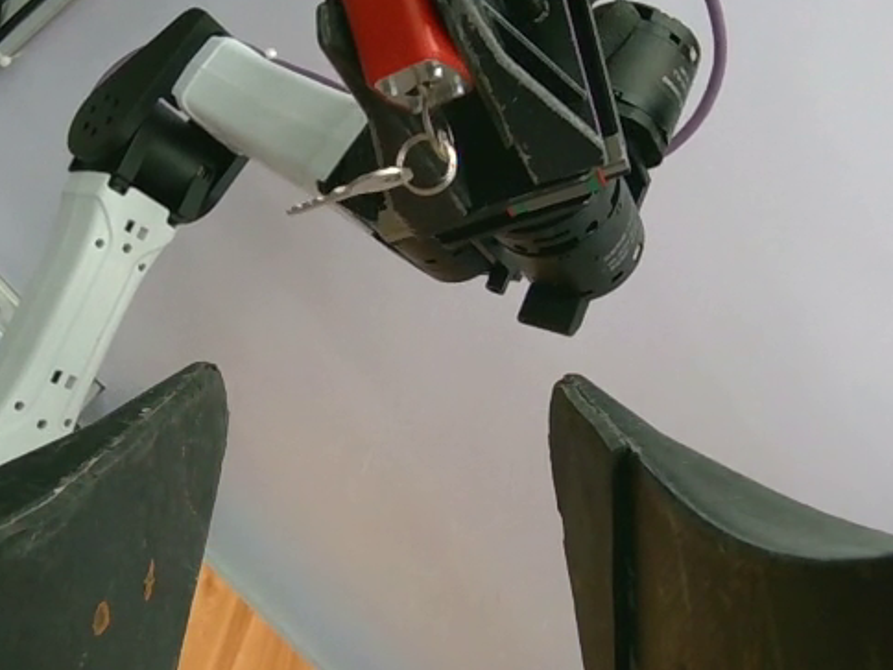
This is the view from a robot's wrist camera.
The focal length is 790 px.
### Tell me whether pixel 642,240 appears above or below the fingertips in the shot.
above

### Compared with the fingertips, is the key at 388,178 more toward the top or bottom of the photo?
top

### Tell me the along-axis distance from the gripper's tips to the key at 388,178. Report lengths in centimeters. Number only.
6.9

